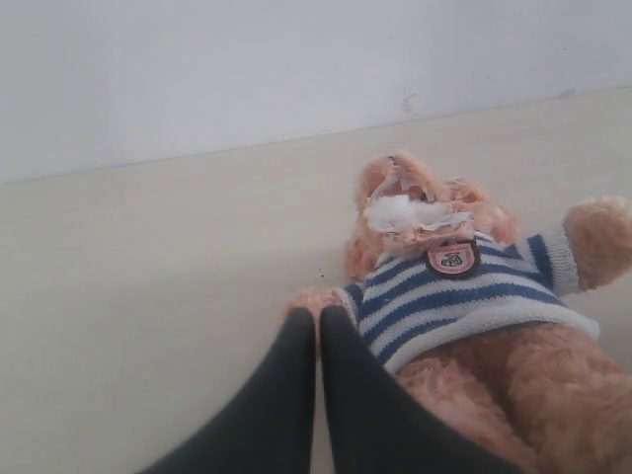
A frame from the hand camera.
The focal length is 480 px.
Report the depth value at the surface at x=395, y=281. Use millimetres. Somewhere near 302mm.
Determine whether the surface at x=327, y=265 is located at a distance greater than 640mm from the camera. Nope.
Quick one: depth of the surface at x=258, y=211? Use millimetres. Roughly 529mm.
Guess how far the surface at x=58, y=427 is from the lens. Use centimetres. Estimated at 32.9cm.
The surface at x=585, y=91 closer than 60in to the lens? Yep.
